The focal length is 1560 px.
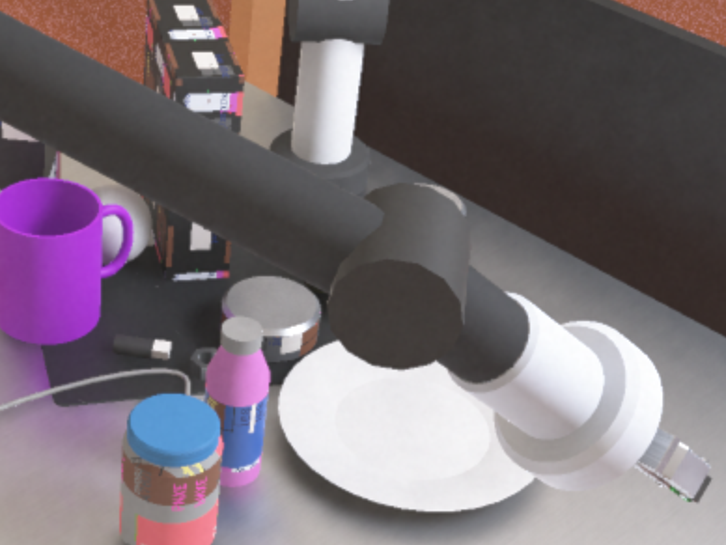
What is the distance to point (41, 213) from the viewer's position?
52.47 inches

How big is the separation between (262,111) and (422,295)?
103.5cm

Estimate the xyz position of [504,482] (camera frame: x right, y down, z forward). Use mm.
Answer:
(107, 160, 1215)

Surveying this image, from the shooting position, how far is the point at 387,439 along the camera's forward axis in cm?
125.3

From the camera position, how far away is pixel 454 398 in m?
1.31

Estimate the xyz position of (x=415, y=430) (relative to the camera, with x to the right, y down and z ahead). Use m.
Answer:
(0.041, 0.126, 1.266)

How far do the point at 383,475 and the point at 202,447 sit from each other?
19.5 centimetres

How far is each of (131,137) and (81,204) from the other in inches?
25.56

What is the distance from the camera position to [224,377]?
114.1 cm

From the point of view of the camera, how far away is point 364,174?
1.55 metres

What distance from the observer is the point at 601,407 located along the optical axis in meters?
0.78

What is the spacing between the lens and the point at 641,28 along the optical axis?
1.51 m

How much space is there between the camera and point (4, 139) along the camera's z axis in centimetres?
131.3

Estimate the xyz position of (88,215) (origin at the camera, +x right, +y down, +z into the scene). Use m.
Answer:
(-0.234, -0.048, 1.321)

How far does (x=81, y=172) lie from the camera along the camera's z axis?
60.56 inches
